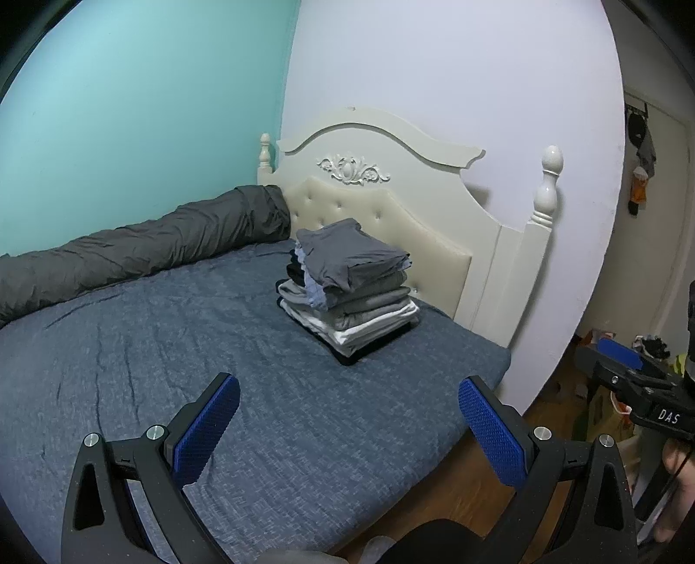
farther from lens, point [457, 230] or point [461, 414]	point [457, 230]
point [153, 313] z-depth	69.3 cm
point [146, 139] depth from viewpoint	81.5 cm
